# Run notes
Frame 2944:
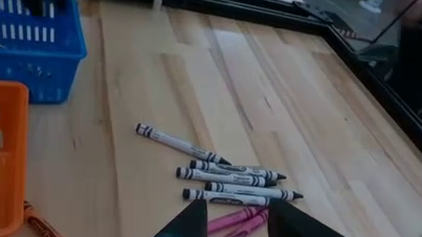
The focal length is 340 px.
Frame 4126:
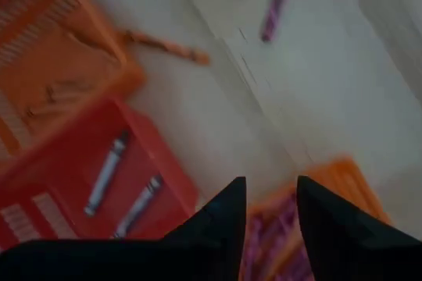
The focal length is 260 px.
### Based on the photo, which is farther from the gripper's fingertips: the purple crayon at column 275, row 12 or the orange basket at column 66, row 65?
The orange basket.

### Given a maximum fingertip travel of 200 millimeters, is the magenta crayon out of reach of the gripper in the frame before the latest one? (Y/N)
N.

